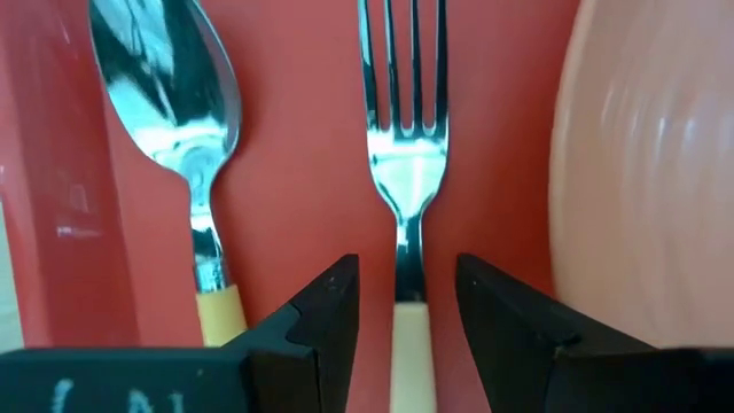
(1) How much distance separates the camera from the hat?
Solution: Not in this picture.
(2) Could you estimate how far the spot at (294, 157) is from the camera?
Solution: Approx. 12.5 centimeters.
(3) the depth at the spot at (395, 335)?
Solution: Approx. 11.3 centimeters.
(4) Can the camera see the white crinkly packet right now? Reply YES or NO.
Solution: NO.
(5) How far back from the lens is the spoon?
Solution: Approx. 11.6 centimeters.
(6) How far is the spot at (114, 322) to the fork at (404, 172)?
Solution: Approx. 11.2 centimeters.
